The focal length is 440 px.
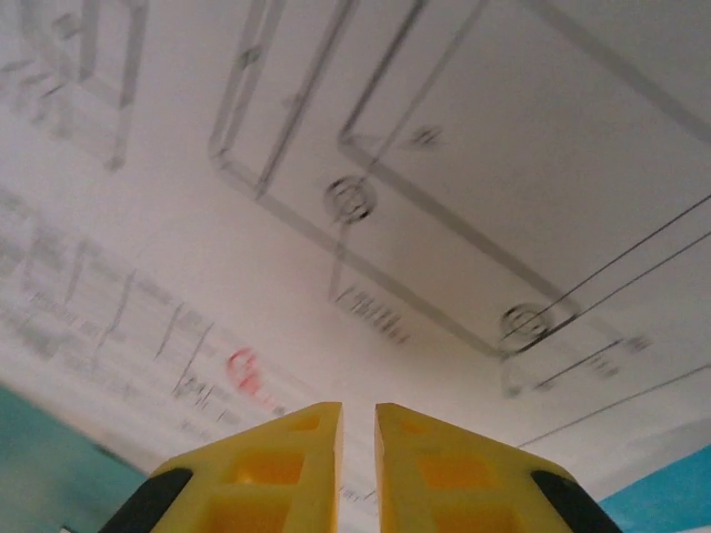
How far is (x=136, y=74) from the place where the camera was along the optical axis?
0.08 meters

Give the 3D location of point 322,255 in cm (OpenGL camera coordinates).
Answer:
(-0.6, 0.2, -8.9)

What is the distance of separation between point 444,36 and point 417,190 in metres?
0.02

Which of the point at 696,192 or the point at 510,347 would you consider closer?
the point at 696,192

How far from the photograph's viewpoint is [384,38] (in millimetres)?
62

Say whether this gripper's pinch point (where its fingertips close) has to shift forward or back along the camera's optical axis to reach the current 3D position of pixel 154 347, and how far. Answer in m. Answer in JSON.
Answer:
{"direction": "forward", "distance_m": 0.037}

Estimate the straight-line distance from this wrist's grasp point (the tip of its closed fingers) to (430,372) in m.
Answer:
0.02

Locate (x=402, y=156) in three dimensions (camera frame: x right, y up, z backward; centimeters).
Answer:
(0.8, 1.8, -7.1)

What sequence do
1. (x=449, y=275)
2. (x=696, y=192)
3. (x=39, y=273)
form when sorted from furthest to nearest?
(x=39, y=273)
(x=449, y=275)
(x=696, y=192)

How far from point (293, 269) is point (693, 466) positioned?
94 mm

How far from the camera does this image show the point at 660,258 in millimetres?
67

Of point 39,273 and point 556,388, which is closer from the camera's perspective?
point 556,388

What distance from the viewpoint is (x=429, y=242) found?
7.9 centimetres

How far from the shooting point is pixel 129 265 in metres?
0.11

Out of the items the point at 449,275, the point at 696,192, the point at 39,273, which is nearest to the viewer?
the point at 696,192

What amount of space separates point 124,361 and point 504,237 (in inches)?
5.03

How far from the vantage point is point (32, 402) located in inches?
7.55

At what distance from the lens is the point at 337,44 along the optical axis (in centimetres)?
6.4

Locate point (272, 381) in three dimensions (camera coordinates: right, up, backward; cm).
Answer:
(-2.2, -3.2, -12.1)

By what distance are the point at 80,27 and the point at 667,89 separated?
0.306ft

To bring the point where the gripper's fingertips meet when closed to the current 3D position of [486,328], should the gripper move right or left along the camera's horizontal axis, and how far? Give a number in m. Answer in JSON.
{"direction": "right", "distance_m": 0.025}

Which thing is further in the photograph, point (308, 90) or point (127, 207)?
point (127, 207)

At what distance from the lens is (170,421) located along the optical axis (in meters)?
0.16

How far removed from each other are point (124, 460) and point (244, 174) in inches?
6.89

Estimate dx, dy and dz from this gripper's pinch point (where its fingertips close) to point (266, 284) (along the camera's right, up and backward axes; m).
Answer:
(-0.021, 0.029, -0.006)

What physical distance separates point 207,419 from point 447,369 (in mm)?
92

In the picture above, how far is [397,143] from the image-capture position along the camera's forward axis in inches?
2.77
